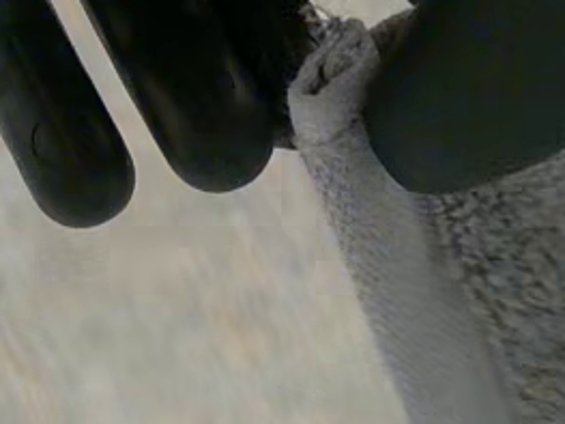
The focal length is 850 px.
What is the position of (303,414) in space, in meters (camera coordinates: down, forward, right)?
(0.156, 0.655, 0.017)

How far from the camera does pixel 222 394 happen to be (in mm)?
651

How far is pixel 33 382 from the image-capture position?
0.642 metres

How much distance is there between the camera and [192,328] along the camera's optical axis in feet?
2.136

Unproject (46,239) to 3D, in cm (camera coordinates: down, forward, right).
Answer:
(2.1, 64.5, -17.8)

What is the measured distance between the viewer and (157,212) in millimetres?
652

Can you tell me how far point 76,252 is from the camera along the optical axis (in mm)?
647

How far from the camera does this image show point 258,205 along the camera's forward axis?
65.8 cm

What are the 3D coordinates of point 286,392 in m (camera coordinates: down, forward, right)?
(0.139, 0.654, 0.004)

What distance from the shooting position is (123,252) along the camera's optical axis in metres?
0.649

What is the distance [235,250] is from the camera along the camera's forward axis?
0.655 m

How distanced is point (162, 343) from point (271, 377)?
0.288 feet

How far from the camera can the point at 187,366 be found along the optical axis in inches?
25.58
